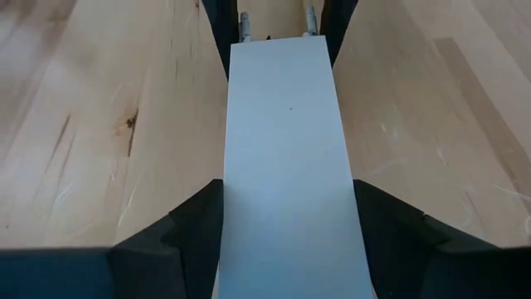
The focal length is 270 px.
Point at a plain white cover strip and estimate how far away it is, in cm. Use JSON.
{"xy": [294, 249], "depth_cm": 8.7}
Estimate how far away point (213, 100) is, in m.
0.18
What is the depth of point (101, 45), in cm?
22.6
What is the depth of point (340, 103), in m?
0.17
